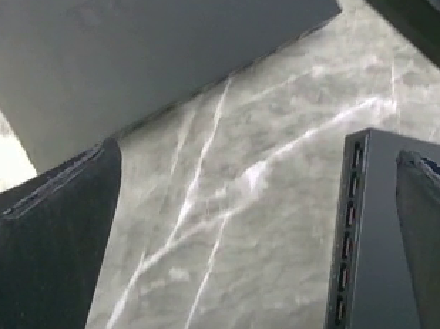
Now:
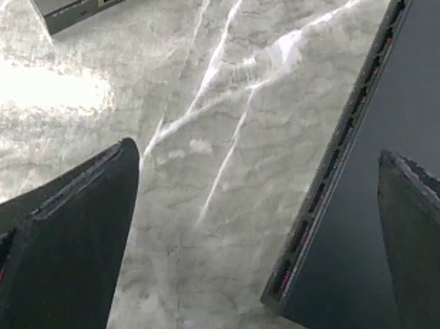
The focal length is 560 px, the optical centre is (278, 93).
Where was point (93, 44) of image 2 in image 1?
hidden
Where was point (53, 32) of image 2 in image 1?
hidden
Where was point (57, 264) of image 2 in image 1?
on the gripper
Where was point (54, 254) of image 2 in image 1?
on the gripper
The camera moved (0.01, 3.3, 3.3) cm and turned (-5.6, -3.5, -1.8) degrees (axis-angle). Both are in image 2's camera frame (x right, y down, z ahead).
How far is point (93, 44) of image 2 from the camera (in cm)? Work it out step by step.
In image 1: hidden, so can't triangulate
Estimated depth ≈ 21.2 cm
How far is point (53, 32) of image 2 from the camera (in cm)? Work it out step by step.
In image 1: hidden, so can't triangulate
Estimated depth ≈ 20.5 cm
